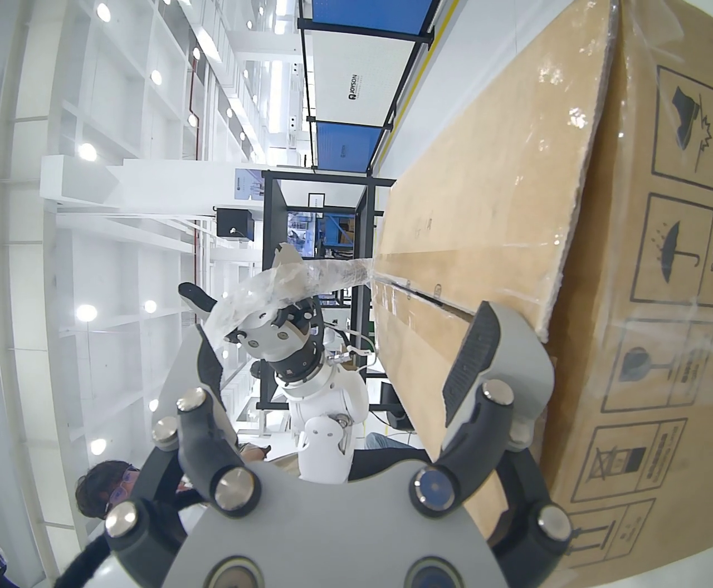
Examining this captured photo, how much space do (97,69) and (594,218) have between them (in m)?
4.769

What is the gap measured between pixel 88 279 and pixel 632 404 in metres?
4.227

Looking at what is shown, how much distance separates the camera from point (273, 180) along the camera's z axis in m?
0.857

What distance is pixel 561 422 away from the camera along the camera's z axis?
3.56 inches

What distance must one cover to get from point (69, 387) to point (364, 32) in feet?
14.664

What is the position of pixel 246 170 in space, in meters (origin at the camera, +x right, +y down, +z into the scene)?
(-1.180, -1.513, 3.129)

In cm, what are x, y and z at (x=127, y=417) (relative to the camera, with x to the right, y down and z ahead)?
(-293.1, 157.6, 357.2)

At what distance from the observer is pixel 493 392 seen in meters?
0.072

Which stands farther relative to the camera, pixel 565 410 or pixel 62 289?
pixel 62 289

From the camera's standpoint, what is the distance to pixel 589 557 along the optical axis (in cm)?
9.9

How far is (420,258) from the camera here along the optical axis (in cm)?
21.5

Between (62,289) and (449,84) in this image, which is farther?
(62,289)

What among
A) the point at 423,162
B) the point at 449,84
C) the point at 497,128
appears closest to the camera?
the point at 497,128

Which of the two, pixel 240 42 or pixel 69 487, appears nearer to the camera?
pixel 69 487

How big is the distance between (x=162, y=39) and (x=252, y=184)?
9.253 ft

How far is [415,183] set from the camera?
250mm

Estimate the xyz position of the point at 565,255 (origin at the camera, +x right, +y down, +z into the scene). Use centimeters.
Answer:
(7.1, -1.4, 8.3)

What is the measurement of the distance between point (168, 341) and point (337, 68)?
4.374 metres

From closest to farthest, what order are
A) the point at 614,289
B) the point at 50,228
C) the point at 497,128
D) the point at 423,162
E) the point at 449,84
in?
the point at 614,289, the point at 497,128, the point at 423,162, the point at 449,84, the point at 50,228

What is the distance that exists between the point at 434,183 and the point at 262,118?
252.08 inches

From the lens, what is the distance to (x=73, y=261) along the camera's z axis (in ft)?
9.248

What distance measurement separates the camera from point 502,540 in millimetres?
63

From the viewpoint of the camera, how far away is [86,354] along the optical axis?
299.9 cm
